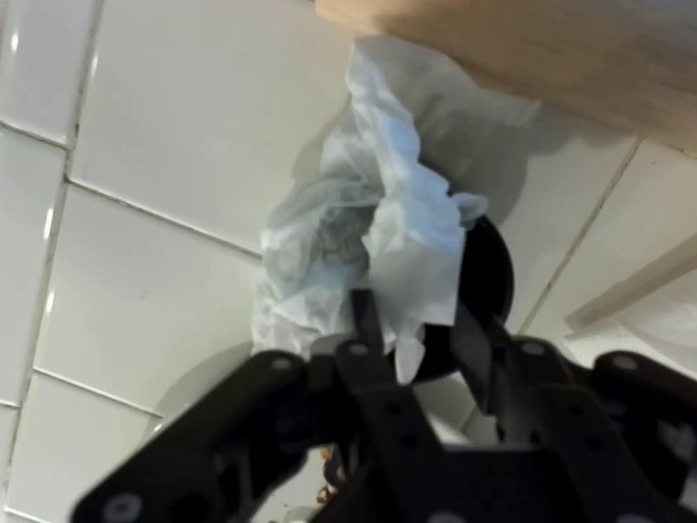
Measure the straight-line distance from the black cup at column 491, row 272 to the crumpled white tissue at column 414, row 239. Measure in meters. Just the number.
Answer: 0.047
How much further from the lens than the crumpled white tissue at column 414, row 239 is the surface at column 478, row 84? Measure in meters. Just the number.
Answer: 0.035
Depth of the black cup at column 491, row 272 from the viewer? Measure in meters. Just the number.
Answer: 0.179
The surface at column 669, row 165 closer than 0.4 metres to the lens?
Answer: yes
